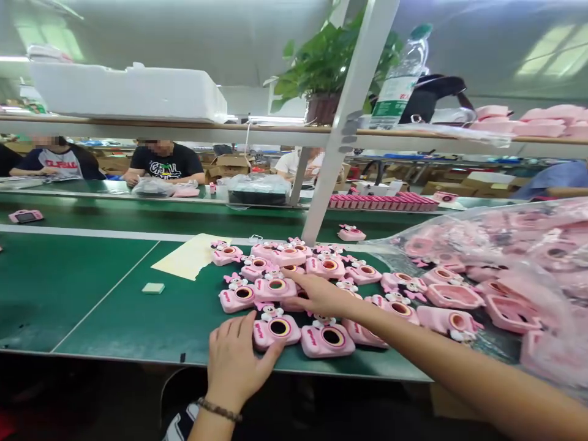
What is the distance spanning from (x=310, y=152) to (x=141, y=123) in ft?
2.268

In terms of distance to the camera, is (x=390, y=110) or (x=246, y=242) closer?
(x=390, y=110)

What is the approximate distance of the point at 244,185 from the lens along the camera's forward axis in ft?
3.381

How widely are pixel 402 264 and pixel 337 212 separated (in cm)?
57.7

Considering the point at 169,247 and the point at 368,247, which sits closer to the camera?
the point at 169,247

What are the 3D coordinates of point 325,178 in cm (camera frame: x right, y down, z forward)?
(8.0, -15.0, 54.9)

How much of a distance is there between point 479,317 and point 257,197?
905mm

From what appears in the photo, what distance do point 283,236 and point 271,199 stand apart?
0.896 feet

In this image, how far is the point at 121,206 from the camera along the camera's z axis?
1.109m

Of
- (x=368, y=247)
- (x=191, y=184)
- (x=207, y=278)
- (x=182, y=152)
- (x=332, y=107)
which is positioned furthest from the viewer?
(x=182, y=152)

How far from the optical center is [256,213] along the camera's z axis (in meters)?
1.001

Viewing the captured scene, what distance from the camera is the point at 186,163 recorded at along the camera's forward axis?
53.56 inches

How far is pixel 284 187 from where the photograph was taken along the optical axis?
3.526ft

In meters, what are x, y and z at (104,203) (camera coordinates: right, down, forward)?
(-1.348, -0.166, 1.122)

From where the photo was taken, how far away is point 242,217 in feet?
3.350

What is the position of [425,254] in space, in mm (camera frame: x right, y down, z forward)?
(417, 148, 734)

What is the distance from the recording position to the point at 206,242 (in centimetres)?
60.0

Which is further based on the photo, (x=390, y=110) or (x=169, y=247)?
(x=169, y=247)

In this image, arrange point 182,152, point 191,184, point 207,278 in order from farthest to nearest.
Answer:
1. point 182,152
2. point 191,184
3. point 207,278

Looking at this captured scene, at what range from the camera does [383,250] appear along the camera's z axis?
2.507ft

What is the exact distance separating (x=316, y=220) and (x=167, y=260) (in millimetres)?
488

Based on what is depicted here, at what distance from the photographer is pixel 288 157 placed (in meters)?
1.604

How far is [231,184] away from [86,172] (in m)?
1.600
